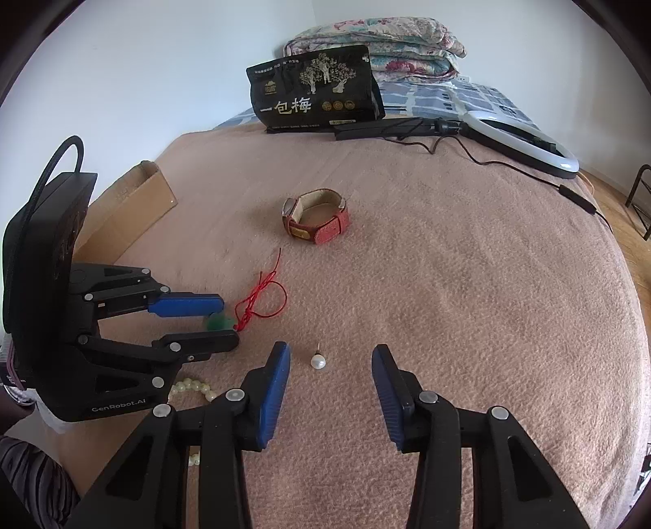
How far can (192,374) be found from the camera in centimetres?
15.5

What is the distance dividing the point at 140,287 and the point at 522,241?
1.060 feet

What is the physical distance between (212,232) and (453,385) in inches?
10.37

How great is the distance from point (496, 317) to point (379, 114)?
363mm

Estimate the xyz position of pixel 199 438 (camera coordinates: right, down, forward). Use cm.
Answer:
(-4.1, 5.1, 6.2)

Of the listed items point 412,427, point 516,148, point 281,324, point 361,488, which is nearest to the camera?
point 412,427

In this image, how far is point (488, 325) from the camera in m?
0.144

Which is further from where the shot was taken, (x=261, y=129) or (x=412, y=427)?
(x=261, y=129)

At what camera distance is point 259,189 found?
0.945ft

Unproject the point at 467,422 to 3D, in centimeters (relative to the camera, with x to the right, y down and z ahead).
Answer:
(4.7, 4.7, 6.5)

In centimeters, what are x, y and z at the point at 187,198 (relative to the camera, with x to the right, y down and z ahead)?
(-21.1, -12.7, 32.0)

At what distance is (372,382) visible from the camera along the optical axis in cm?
13.8

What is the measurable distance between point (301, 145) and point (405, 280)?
30.1 cm

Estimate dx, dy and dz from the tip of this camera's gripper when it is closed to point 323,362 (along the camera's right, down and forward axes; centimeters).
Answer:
(-0.3, 1.2, 1.6)

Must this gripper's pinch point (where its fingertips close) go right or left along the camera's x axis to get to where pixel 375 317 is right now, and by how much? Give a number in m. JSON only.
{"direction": "right", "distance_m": 0.031}

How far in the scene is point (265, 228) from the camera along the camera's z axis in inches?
9.38

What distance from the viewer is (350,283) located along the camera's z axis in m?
0.181

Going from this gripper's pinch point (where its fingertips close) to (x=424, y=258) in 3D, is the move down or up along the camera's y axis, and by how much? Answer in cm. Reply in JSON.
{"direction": "up", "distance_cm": 5.5}

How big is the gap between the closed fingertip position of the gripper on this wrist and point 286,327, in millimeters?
49

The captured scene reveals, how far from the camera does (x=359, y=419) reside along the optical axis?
12.6 cm

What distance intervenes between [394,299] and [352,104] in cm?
32.8

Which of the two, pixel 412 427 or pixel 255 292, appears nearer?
pixel 412 427

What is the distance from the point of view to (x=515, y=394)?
0.112m

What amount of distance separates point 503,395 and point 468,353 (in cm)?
3.8

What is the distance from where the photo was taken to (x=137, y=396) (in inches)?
3.44

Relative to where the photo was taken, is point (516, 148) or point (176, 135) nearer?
point (516, 148)

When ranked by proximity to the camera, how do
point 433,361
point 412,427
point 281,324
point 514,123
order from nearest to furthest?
point 412,427
point 433,361
point 281,324
point 514,123
